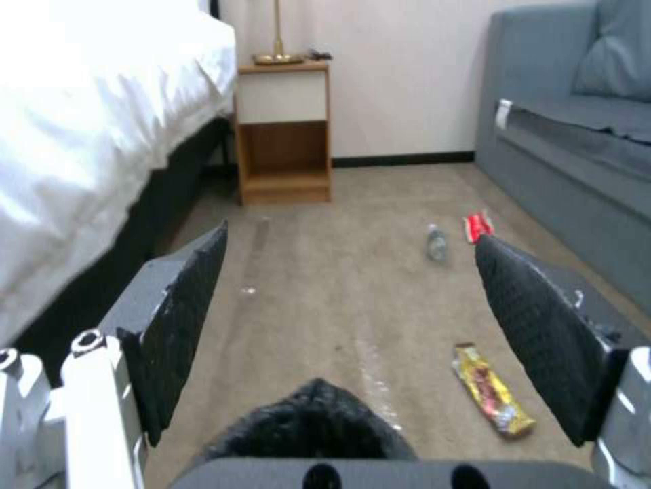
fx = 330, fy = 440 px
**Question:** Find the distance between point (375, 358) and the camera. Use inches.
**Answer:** 30.8 in

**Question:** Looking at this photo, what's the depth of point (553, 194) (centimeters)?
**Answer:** 118.0 cm

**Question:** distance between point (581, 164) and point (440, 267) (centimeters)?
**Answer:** 50.1 cm

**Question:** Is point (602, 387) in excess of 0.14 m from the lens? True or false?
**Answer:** False

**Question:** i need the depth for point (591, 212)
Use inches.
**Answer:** 39.7 in

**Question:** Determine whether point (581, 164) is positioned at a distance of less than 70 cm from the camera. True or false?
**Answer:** False

